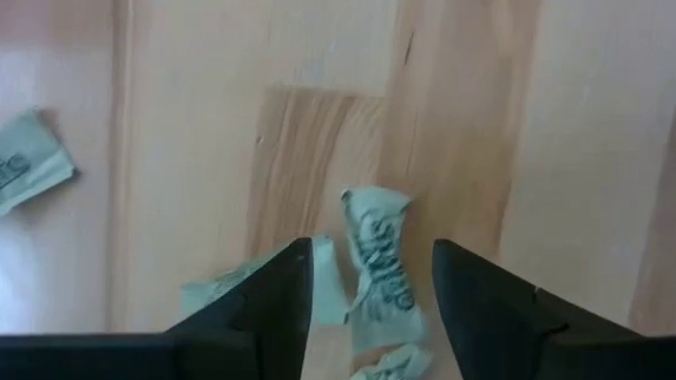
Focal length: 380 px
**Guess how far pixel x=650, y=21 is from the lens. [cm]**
It's 11.3 centimetres away.

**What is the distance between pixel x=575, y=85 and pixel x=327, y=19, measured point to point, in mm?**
They're about 82 millimetres apart.

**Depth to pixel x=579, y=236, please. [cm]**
Roughly 12.3 centimetres from the viewpoint.

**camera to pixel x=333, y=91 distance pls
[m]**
That's 0.129 metres.

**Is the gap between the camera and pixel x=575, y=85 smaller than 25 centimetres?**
Yes.

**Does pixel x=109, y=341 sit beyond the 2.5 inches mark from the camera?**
No.

